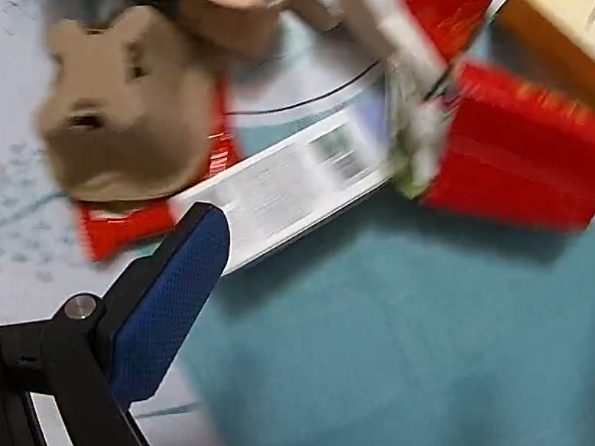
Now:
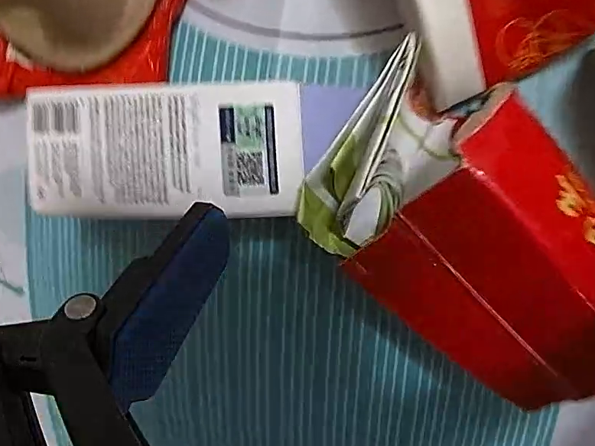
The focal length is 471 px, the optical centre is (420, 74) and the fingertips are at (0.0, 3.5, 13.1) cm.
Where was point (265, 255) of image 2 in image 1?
[368, 227]
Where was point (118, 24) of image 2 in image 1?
[193, 145]
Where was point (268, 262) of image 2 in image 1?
[374, 238]
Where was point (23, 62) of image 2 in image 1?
[114, 216]
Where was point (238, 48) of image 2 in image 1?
[283, 123]
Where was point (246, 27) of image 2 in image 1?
[281, 109]
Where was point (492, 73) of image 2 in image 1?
[446, 56]
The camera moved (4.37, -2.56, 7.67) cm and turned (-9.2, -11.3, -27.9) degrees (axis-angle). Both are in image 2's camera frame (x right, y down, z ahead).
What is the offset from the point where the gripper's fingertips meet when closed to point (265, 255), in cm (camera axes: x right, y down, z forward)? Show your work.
In image 1: (368, 227)
Lens distortion: large, but it mostly cancels out here
Without the rotation = (368, 227) rotated by (9.2, 11.3, 27.9) degrees = (413, 130)
Disparity in x = 413 − 265 = 148 px
Pixels from centre = 413 − 420 = -7 px
Depth = (focal length × move right − pixels from centre × move ahead) / disparity = (471 × 4.37 − (-7) × 7.67) / 148 = (2058.27 − (-53.69)) / 148 = 2111.96 / 148 = 14.3 cm
Right of the camera ≈ -5.2 cm
Down from the camera ≈ 6.0 cm
From the fingertips = (right, down, depth) − fingertips = (-5.2, 6.0, 14.3) − (0.0, 3.5, 13.1) = (-5.2, 2.5, 1.2) cm
Between the fingers? no
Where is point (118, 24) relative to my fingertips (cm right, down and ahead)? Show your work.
In image 1: (193, 145)
Lens distortion: too large to triangulate
Estimated depth ≈ 13.6 cm
Right of the camera ≈ -10.3 cm
Down from the camera ≈ -1.7 cm
From the fingertips = (right, down, depth) − fingertips = (-10.3, -1.7, 13.6) − (0.0, 3.5, 13.1) = (-10.3, -5.2, 0.5) cm
Between the fingers? no
